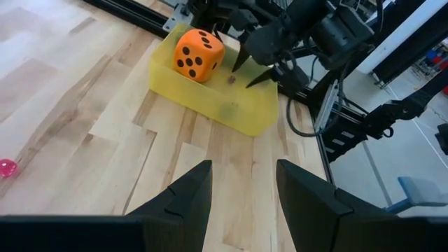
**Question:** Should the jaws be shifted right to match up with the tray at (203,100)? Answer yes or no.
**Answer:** No

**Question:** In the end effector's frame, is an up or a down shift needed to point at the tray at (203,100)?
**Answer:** down

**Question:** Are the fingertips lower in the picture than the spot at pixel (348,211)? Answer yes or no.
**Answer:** No

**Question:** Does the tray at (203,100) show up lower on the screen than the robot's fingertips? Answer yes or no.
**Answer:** No

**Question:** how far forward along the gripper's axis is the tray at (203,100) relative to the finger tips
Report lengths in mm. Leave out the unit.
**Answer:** 308

